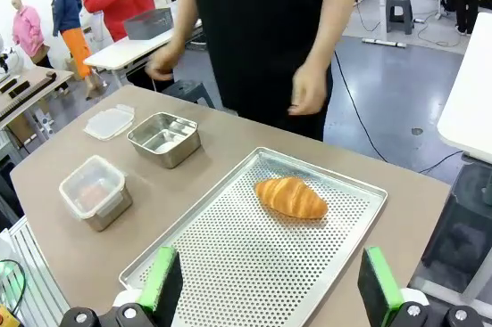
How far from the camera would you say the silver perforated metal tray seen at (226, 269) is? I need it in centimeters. 50.1
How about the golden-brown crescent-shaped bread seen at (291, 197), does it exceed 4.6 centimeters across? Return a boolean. true
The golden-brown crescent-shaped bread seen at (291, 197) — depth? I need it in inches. 21.2
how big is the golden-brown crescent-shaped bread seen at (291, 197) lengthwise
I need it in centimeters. 12.9
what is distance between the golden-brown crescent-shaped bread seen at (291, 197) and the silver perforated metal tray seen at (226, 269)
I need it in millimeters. 162
